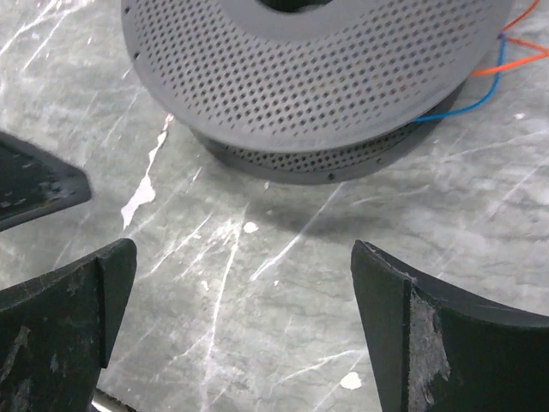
Prompt: What's the depth of the spot at pixel x=352, y=218 in this frame?
a: 37 cm
b: 23 cm
Response: b: 23 cm

Prompt: Looking at this photo, is the spot at pixel x=186, y=262 or the spot at pixel x=369, y=98 farther from where the picture was taken?
a: the spot at pixel x=186, y=262
b: the spot at pixel x=369, y=98
Response: a: the spot at pixel x=186, y=262

Prompt: What's the depth to the spot at pixel x=169, y=248?
a: 13 cm
b: 24 cm
Response: b: 24 cm

